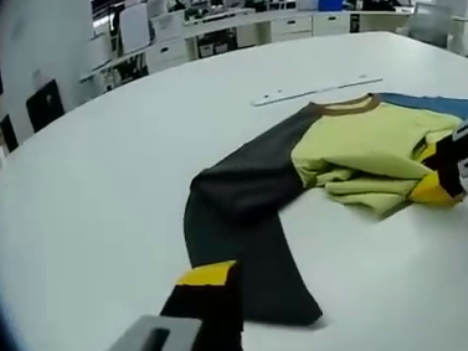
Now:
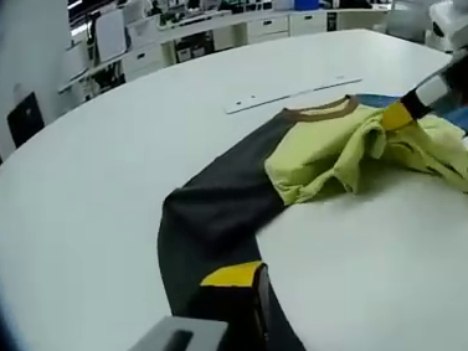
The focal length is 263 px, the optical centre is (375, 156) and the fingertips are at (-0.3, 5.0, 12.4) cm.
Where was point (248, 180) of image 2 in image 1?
[274, 164]
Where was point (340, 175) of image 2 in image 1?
[361, 165]
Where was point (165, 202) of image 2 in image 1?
[193, 182]
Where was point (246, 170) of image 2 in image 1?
[272, 156]
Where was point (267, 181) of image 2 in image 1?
[291, 166]
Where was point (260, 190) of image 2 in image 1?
[284, 174]
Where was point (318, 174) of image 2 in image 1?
[340, 163]
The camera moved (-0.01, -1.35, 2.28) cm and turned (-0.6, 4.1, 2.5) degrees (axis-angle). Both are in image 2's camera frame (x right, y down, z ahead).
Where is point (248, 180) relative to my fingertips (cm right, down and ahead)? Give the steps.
Match in image 1: (274, 164)
Lens distortion: too large to triangulate
Depth by eye ~ 26.1 cm
Right of the camera ~ -13.8 cm
Down from the camera ~ 2.7 cm
From the fingertips = (right, down, depth) - fingertips = (-13.8, 2.7, 26.1) - (-0.3, 5.0, 12.4) = (-13.5, -2.3, 13.7) cm
Between the fingers? no
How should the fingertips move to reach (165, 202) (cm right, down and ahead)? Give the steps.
Match in image 1: (193, 182)
Lens distortion: too large to triangulate
Depth by eye ~ 21.5 cm
Right of the camera ~ -23.0 cm
Down from the camera ~ 5.1 cm
From the fingertips = (right, down, depth) - fingertips = (-23.0, 5.1, 21.5) - (-0.3, 5.0, 12.4) = (-22.7, 0.1, 9.1) cm
Between the fingers? no
